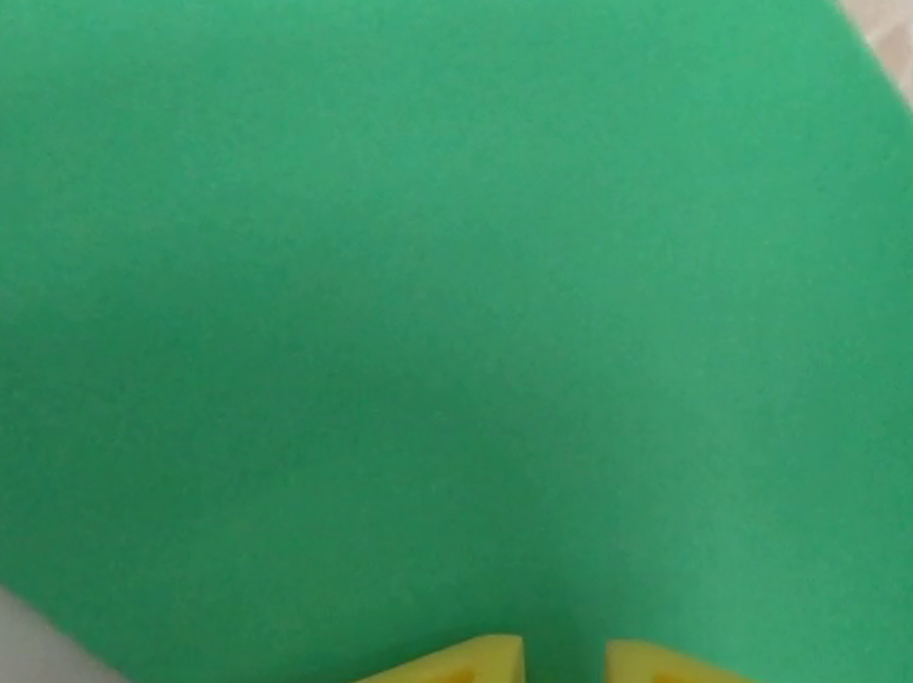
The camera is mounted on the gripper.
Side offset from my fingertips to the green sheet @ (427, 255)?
left 0.015 m
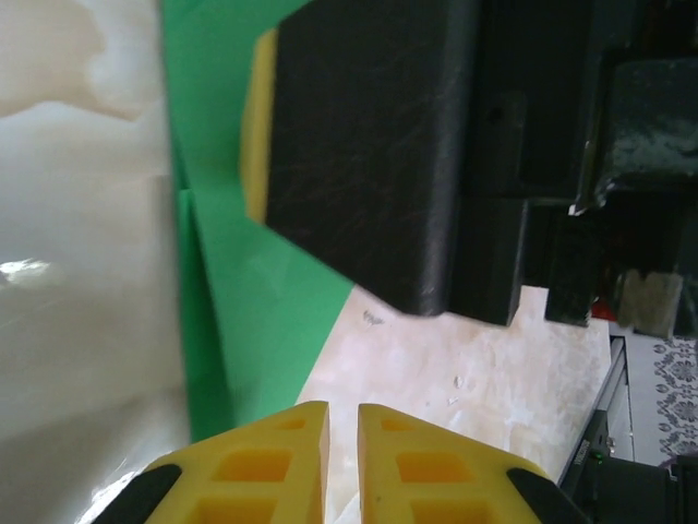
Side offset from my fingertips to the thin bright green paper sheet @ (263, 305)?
left 0.024 m
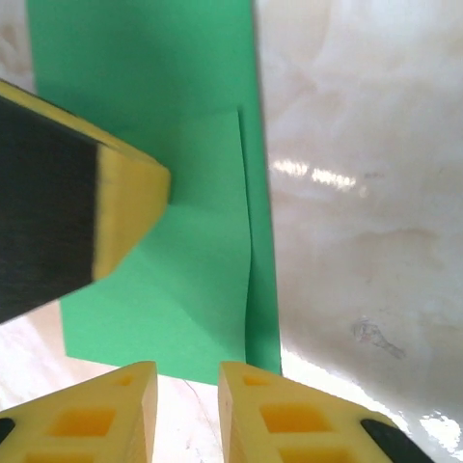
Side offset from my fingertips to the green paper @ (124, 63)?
left 0.022 m
